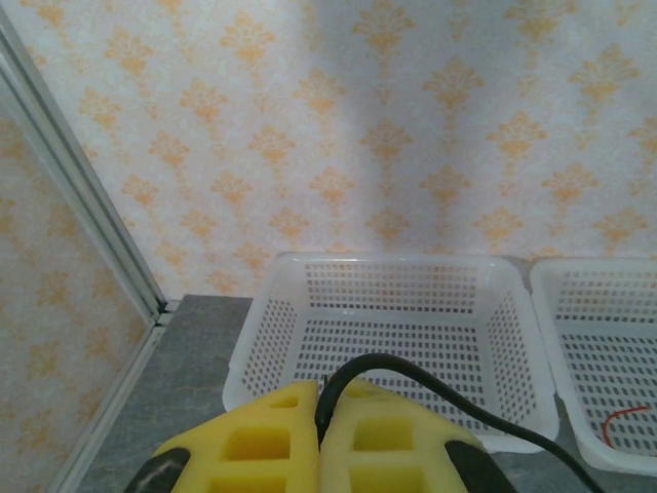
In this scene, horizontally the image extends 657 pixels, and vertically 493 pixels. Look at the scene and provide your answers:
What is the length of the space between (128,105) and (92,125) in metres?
0.069

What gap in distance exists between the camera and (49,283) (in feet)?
1.790

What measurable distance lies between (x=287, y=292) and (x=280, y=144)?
0.736ft

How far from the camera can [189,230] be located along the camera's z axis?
0.627m

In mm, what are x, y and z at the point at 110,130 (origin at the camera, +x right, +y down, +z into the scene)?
(-282, -154, 529)

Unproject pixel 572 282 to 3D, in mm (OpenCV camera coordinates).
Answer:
(336, 48, 541)

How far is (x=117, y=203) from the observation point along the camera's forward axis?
0.615 m

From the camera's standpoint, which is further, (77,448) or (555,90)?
(77,448)

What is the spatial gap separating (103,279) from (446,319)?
53.9cm

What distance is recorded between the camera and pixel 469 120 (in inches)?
17.47

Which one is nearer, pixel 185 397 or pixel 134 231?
pixel 185 397

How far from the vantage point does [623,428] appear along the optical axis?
0.462m

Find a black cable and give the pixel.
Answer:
(411, 372)

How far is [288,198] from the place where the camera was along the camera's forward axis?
1.824ft

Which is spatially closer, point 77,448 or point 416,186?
point 416,186

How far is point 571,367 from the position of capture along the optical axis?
0.524 meters

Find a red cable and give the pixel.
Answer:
(617,413)

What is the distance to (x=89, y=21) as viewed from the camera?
0.438 m

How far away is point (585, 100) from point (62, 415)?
2.508ft
